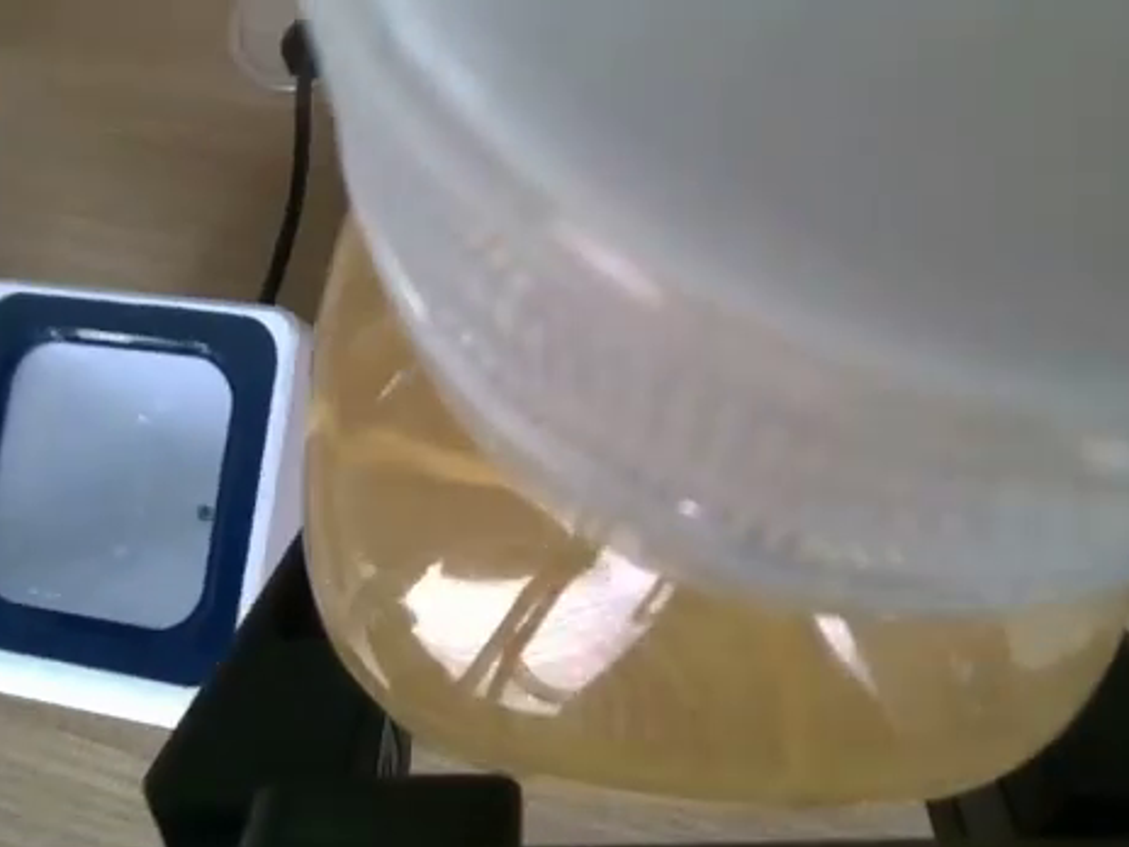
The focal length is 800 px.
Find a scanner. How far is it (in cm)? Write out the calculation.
Pixel: (105, 512)
Endpoints: (83, 708), (158, 299)
Apparent size = sqrt((158 - 83)**2 + (708 - 299)**2) = 416 px
True size ~ 9.8 cm
Depth = focal length * true size / apparent size = 800 * 9.8 / 416 = 18.8 cm
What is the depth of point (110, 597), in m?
0.18
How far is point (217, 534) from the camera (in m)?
0.18
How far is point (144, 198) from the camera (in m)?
0.28
